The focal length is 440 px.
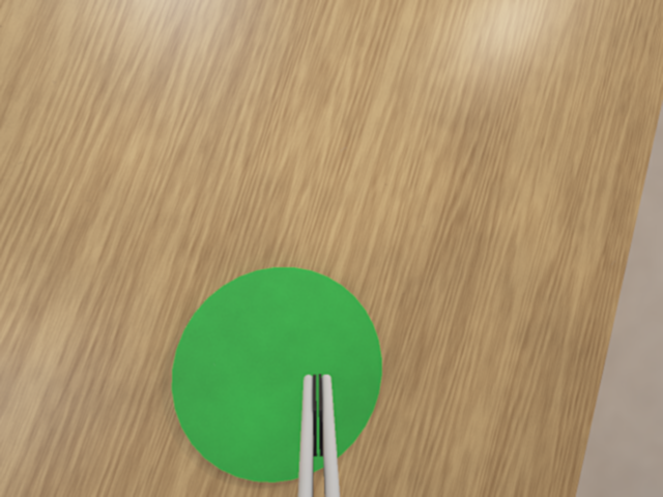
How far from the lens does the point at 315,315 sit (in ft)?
0.713

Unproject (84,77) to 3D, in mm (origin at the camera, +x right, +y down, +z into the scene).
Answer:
(-110, -77, 197)

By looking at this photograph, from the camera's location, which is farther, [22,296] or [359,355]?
[359,355]

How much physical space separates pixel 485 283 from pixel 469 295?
0.041 feet

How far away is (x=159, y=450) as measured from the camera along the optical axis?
19.8cm

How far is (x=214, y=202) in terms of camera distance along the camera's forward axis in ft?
0.689

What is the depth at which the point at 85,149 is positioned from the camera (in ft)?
0.641

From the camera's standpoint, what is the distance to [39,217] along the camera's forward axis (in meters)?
0.189

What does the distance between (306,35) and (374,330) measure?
156mm

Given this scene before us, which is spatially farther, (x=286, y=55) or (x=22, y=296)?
(x=286, y=55)

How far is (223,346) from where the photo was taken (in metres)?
0.204

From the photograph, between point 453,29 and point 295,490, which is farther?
point 453,29

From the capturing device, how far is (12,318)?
0.606 ft

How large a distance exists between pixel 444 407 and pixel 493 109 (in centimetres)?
17.2

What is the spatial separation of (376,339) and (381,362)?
0.013 metres

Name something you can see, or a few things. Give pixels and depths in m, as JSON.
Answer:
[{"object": "coaster", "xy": [266, 366], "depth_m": 0.209}]

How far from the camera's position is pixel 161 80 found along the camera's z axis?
20.6cm

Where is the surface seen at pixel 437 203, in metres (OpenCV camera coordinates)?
(0.059, -0.025, 0.244)
